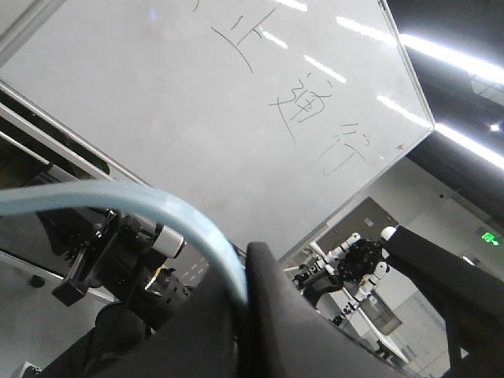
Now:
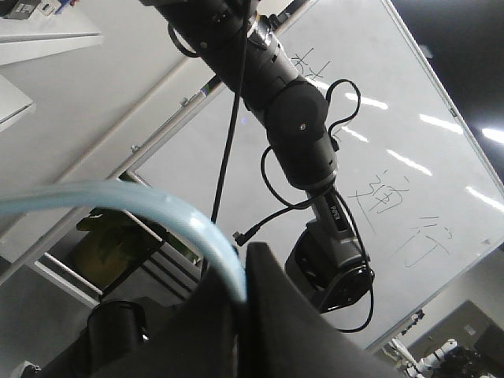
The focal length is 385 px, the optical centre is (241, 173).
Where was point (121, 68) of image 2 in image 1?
out of view
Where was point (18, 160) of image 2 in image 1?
out of view
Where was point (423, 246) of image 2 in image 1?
[341, 154]
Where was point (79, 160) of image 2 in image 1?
out of view
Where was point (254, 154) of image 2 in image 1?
[157, 54]
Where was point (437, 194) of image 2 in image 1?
[358, 99]
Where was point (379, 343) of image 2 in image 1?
[299, 247]
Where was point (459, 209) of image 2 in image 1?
[378, 114]
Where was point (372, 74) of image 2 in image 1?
out of view
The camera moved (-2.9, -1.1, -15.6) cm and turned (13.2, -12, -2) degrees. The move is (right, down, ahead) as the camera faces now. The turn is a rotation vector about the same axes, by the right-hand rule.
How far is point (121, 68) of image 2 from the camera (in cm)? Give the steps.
In image 1: out of view, so can't triangulate
Depth by eye ≈ 129.6 cm
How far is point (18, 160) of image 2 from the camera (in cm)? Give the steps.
In image 1: out of view, so can't triangulate
Depth by eye ≈ 133.9 cm
